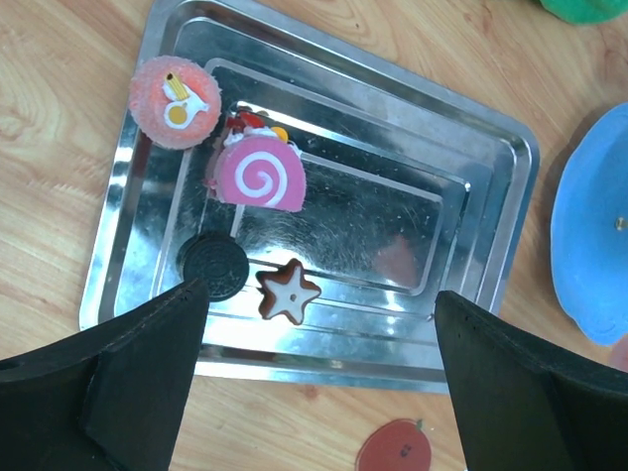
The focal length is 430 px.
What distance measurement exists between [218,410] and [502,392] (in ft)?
0.925

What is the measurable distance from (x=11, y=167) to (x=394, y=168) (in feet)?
0.874

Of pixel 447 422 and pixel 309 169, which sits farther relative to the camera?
pixel 447 422

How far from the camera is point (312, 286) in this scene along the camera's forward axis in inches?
13.10

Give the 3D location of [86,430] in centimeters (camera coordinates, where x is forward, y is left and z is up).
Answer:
(7.6, 4.0, -3.5)

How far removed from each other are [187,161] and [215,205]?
3.6 centimetres

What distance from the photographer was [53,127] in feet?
0.865

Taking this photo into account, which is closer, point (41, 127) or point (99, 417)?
point (99, 417)

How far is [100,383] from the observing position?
3.15 inches

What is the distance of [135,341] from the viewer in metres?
0.094

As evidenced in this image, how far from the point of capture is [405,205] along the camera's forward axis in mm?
362

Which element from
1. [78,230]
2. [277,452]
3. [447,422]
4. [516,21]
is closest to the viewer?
[78,230]

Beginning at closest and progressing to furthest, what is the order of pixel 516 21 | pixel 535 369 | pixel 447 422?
pixel 535 369 → pixel 516 21 → pixel 447 422

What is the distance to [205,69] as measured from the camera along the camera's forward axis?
0.289 metres

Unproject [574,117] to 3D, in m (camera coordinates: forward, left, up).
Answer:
(0.420, -0.260, 0.118)

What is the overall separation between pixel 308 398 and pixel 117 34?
0.300 meters

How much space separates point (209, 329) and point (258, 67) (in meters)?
0.191

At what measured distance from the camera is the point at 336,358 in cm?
35.9

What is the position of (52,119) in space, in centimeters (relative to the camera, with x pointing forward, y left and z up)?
(26.3, 16.0, 7.1)

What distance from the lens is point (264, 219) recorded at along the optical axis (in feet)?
1.048

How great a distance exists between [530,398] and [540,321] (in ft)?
1.377

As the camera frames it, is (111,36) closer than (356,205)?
Yes

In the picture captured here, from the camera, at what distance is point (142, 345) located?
98 mm
